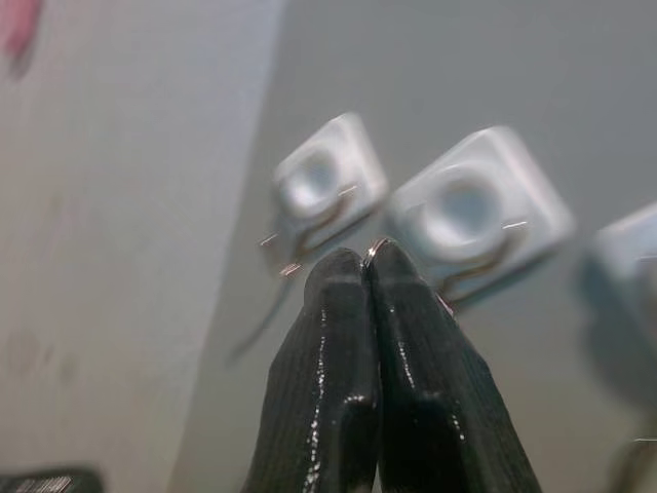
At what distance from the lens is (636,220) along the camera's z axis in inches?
3.84

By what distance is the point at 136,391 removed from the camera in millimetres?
254

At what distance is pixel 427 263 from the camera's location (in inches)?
5.14

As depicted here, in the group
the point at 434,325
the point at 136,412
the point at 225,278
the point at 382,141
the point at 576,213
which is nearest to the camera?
the point at 434,325

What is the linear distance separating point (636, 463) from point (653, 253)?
52 millimetres

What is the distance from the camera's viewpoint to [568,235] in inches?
4.42

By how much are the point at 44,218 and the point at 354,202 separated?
1.207ft

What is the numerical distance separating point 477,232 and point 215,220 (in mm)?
147

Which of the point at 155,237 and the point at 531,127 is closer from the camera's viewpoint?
the point at 531,127

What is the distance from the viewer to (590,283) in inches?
4.32

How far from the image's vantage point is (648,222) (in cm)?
9.6

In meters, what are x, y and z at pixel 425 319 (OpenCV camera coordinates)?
(0.016, 0.013, 0.068)

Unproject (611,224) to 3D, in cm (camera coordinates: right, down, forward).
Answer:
(7.3, -0.4, 10.5)

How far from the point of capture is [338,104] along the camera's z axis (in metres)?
0.174

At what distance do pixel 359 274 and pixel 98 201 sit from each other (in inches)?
11.97

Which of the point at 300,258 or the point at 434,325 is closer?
the point at 434,325

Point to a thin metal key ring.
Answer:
(375,249)

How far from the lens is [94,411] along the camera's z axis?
0.928 ft
